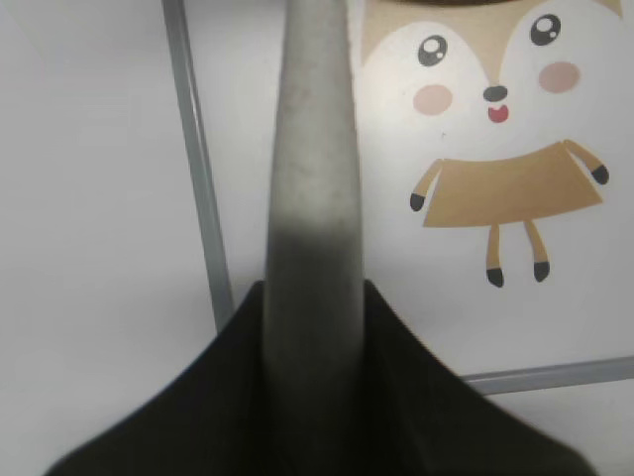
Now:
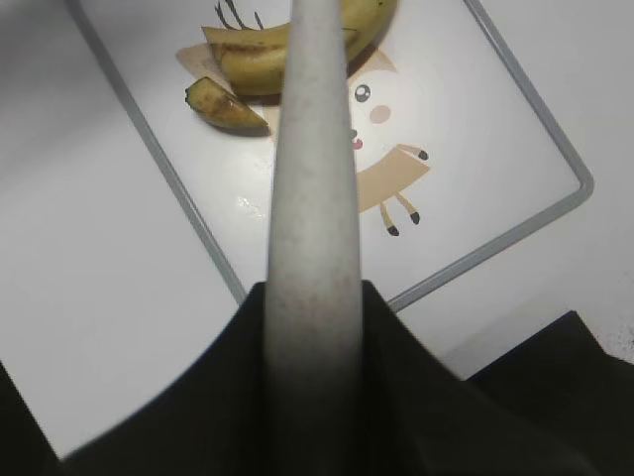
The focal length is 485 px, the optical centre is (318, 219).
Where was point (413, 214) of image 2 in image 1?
[540, 264]
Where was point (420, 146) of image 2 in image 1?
[603, 158]
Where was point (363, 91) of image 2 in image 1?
[547, 27]
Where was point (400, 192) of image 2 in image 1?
[535, 221]
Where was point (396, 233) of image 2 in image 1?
[499, 282]
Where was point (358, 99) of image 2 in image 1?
[534, 38]
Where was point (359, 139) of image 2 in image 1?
[505, 105]
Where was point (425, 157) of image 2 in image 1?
[603, 179]
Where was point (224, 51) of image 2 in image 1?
out of view
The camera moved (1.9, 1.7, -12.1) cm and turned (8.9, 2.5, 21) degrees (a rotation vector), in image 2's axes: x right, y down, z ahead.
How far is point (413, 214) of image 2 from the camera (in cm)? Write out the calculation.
In image 1: (540, 264)
Lens distortion: small
With the camera's turn undone = (540, 264) rotated by (-8.9, -2.5, -21) degrees = (533, 259)
Parallax in x = 533 - 413 = 120 px
Pixels from centre = 533 - 318 = 215 px
Depth = (focal length * move right - pixels from centre * move ahead) / parallax = (485 * 1.9 - 215 * (-12.1)) / 120 = (921.5 - (-2601.5)) / 120 = 3523 / 120 = 29.4 cm
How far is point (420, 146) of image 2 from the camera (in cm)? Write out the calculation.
In image 1: (603, 158)
Lens distortion: small
With the camera's turn undone = (603, 158) rotated by (-8.9, -2.5, -21) degrees = (544, 143)
Parallax in x = 544 - 420 = 124 px
Pixels from centre = 544 - 318 = 226 px
Depth = (focal length * move right - pixels from centre * move ahead) / parallax = (485 * 1.9 - 226 * (-12.1)) / 124 = (921.5 - (-2734.6)) / 124 = 3656.1 / 124 = 29.5 cm
